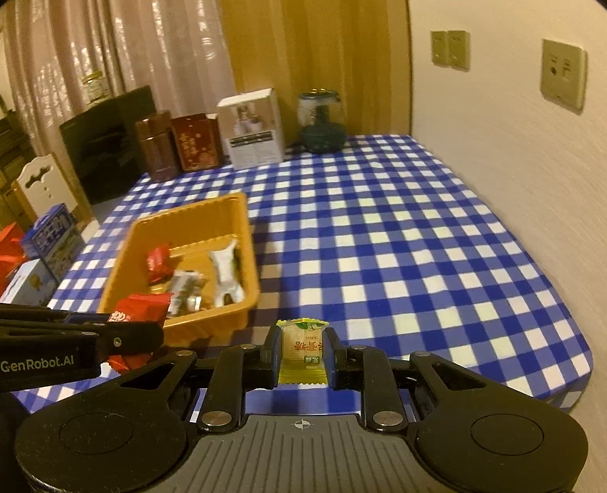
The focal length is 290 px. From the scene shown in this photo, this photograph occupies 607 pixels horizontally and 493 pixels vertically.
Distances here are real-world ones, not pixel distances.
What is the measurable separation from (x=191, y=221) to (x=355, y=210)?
29.3cm

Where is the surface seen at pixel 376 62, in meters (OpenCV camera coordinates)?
(0.206, -0.529, 0.696)

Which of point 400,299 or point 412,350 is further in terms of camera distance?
point 400,299

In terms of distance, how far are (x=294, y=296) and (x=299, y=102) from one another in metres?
0.55

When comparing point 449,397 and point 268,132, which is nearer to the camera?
point 449,397

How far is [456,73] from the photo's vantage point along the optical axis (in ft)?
1.61

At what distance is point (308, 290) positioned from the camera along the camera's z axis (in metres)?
0.38

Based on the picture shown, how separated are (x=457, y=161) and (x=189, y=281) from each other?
0.60 metres

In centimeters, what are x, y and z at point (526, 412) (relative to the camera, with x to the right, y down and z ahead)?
(5.4, 3.9, 4.6)

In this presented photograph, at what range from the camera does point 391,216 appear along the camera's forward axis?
492mm

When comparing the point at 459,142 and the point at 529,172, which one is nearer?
the point at 529,172

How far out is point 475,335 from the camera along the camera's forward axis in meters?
0.28

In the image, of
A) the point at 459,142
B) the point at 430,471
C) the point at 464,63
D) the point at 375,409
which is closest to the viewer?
the point at 430,471

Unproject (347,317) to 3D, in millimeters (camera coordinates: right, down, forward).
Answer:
(52, 83, 334)

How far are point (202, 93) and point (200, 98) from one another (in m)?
0.04

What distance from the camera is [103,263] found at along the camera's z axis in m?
0.48

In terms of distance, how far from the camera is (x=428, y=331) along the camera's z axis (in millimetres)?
301

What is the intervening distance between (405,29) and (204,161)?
0.70 m

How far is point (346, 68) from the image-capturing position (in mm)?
710

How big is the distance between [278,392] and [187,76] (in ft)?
5.66

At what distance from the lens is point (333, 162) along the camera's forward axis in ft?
2.29

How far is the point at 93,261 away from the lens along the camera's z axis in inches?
19.28

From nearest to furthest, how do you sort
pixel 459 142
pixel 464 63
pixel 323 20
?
1. pixel 464 63
2. pixel 459 142
3. pixel 323 20
